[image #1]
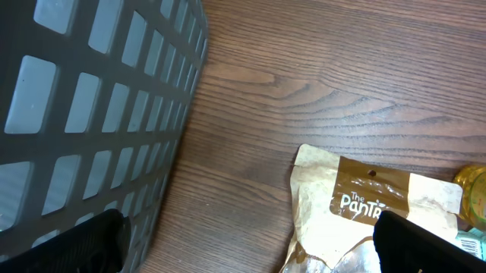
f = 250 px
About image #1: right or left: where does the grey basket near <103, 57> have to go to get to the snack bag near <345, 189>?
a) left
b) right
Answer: b
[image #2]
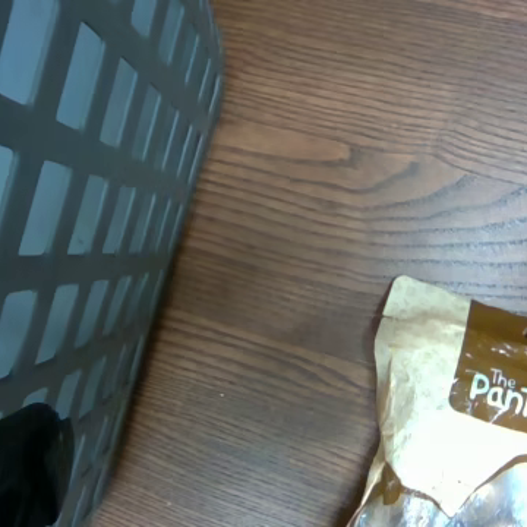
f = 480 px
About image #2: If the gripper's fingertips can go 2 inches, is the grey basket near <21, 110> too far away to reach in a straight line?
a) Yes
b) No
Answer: a
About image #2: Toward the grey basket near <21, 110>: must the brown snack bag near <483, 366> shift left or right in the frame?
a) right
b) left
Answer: b
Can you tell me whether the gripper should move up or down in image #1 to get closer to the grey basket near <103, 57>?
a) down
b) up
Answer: b
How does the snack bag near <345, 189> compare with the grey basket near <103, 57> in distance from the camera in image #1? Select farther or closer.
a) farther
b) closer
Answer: a
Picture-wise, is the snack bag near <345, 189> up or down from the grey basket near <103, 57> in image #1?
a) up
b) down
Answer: b
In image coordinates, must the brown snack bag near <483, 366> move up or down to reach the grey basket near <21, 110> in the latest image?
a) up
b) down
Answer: a
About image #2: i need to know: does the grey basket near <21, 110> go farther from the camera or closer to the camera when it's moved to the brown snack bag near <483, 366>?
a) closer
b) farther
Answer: b
